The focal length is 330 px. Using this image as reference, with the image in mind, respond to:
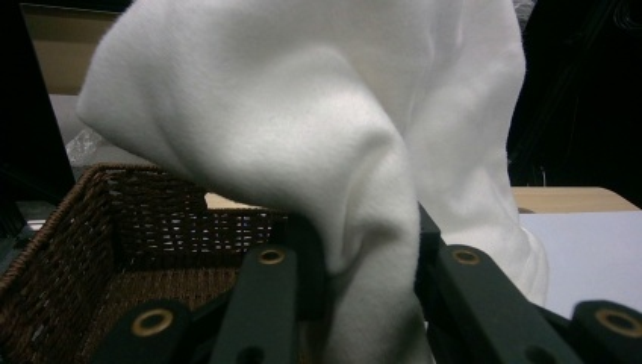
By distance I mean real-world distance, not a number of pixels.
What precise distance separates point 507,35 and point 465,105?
3.3cm

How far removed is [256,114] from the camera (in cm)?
7.4

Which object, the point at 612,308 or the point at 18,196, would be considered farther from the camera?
the point at 18,196

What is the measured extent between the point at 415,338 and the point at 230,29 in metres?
0.083

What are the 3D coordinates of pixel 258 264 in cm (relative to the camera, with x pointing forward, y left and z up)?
(6.9, 1.3, -1.7)

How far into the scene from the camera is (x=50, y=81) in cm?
138.4

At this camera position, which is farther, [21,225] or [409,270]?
[21,225]

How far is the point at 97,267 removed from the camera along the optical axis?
11.33 inches

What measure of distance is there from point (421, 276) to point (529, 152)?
162.0 cm

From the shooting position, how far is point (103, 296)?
30.1 cm

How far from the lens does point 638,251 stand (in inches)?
18.38

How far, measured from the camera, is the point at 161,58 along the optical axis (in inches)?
2.78

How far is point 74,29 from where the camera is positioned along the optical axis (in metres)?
1.310

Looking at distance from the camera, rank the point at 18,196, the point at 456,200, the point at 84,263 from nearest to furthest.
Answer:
the point at 456,200 → the point at 84,263 → the point at 18,196

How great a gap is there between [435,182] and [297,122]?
67 millimetres

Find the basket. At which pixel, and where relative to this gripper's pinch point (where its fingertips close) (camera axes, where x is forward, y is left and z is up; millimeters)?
[91,228], offset (162, 203, -31)

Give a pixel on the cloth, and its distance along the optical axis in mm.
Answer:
(333,137), 73 mm

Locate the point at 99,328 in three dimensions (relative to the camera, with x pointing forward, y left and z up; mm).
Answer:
(279, 190, -125)

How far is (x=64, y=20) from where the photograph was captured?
1282 millimetres
